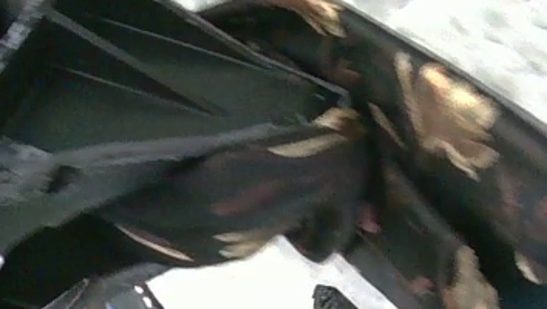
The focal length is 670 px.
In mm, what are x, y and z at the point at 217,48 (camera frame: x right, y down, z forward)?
(-15, -28, 181)

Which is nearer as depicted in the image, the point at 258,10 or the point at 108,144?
the point at 108,144

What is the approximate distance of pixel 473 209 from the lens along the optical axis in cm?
16.4

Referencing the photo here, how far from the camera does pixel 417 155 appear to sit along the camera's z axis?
173 mm

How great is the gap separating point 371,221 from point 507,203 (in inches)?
1.70

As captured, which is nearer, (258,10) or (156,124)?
(156,124)

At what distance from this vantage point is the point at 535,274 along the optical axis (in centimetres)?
15.6

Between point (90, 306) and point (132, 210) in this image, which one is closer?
point (90, 306)

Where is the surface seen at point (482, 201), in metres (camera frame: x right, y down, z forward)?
(0.049, 0.011, 0.162)

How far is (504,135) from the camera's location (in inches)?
5.98

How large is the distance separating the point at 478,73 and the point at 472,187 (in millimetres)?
27

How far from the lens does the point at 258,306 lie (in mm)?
273

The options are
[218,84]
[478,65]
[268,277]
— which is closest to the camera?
[478,65]

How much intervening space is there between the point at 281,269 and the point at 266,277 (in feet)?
0.041

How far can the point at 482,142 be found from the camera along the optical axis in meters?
0.157

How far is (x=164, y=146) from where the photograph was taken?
15.6 centimetres

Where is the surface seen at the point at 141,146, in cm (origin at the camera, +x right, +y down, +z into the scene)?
(-3.0, -0.2, 15.3)

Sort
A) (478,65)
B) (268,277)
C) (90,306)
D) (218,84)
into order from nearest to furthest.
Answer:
(90,306) → (478,65) → (218,84) → (268,277)

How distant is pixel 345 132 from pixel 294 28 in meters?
0.034

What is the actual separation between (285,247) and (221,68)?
8.5cm

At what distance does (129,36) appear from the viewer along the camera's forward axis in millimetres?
179

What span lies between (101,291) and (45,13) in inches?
2.68

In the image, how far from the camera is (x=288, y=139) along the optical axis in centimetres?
16.7
